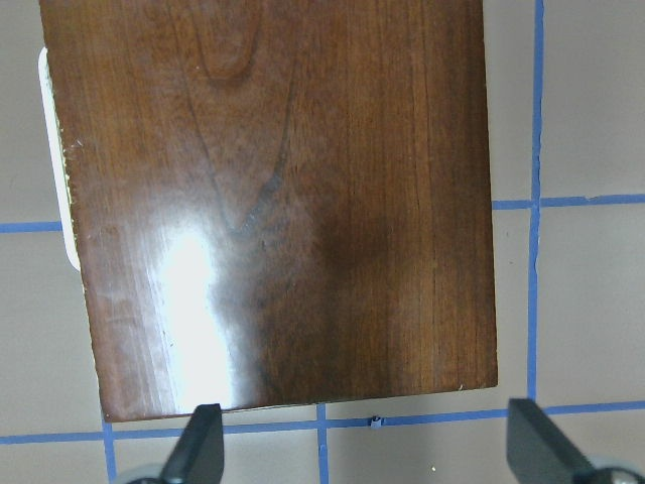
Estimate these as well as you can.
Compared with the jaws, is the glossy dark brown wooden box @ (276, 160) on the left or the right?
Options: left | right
left
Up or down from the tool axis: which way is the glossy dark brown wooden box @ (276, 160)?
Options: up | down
up
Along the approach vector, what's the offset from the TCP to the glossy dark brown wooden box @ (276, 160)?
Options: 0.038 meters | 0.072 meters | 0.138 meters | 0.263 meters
0.138 meters
